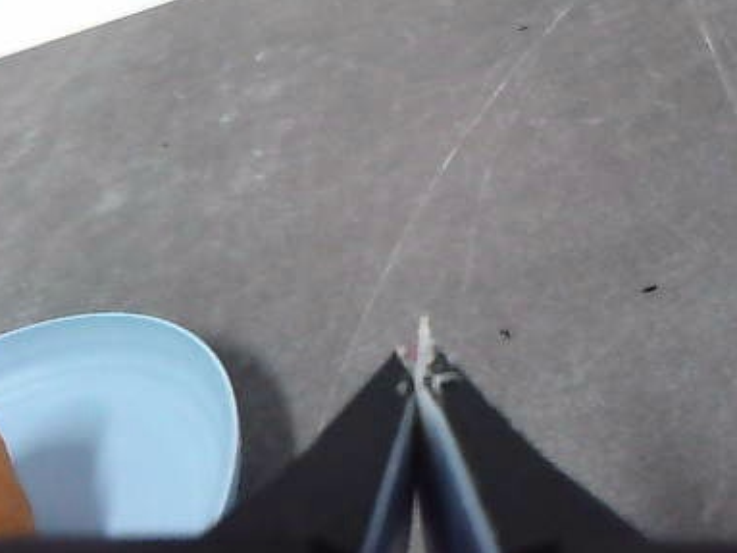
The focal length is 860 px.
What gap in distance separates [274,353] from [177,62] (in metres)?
0.355

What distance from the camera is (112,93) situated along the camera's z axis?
62.0cm

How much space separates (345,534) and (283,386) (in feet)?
0.819

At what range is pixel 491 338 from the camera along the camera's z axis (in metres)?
0.310

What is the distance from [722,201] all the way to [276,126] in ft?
0.864

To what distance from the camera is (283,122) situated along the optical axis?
50.0 cm

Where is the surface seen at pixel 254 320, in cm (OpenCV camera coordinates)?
(-4.7, 1.8, 36.4)

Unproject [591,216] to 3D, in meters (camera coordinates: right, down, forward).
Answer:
(0.090, -0.024, 0.344)

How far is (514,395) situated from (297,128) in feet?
0.826

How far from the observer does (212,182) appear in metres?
0.470

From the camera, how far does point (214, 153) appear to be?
49.7 centimetres

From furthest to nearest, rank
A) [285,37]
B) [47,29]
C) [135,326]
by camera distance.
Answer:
[47,29]
[285,37]
[135,326]

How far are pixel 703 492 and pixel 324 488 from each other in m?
0.181

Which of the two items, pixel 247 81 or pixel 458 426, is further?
pixel 247 81

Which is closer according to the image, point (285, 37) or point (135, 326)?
point (135, 326)

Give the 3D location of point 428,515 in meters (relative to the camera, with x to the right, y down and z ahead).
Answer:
(0.008, 0.031, 0.116)

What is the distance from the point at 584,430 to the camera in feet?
0.875

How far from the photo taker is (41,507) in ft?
1.042

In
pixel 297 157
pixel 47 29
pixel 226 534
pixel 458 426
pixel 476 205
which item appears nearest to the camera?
pixel 226 534

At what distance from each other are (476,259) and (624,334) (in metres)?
0.076

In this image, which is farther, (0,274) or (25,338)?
(0,274)

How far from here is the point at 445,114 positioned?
1.462ft

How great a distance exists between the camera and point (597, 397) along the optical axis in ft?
0.901
